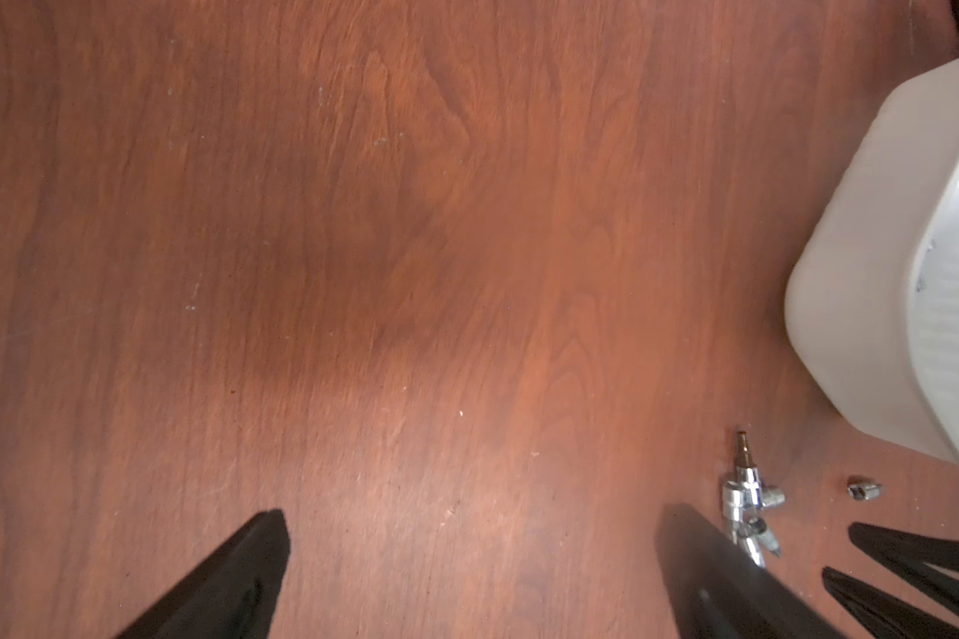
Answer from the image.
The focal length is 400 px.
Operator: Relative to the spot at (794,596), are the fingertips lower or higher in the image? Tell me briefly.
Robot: In the image, the fingertips appear higher than the spot at (794,596).
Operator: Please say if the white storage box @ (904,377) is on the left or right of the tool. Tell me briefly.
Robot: My answer: right.
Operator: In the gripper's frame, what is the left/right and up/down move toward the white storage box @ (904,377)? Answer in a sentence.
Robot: You'd move 21.2 centimetres to the right and 3.5 centimetres down.
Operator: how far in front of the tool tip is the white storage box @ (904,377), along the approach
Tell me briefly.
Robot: 9.5 centimetres or so.
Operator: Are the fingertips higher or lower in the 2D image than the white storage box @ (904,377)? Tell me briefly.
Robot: In the 2D image, the fingertips appear lower than the white storage box @ (904,377).
